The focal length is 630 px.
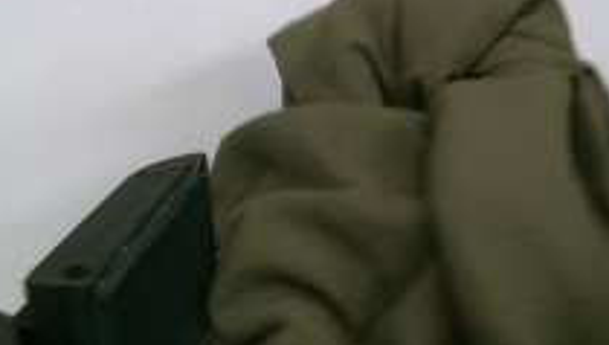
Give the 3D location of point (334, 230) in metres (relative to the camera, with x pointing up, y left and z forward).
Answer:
(-0.014, -0.008, 0.155)

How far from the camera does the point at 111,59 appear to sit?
0.253 metres

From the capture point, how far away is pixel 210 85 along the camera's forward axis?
0.250m

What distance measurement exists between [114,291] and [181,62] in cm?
19.8

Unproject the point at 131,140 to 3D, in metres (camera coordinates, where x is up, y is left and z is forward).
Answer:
(0.011, 0.060, 0.230)

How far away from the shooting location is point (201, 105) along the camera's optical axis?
0.243 m

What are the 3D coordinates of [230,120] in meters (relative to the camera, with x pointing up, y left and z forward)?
(0.020, 0.027, 0.241)

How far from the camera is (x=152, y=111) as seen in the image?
239 mm

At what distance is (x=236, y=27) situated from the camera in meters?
0.272

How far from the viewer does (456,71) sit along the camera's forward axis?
0.616ft

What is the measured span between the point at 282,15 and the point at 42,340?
0.229m

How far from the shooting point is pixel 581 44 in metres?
0.294

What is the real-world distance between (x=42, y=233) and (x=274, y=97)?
9.6 cm

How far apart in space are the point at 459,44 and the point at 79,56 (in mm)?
148

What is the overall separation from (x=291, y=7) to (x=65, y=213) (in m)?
0.135

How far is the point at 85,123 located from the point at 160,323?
16.7 centimetres

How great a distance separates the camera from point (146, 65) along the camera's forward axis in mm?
253

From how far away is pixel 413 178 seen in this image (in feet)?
0.554
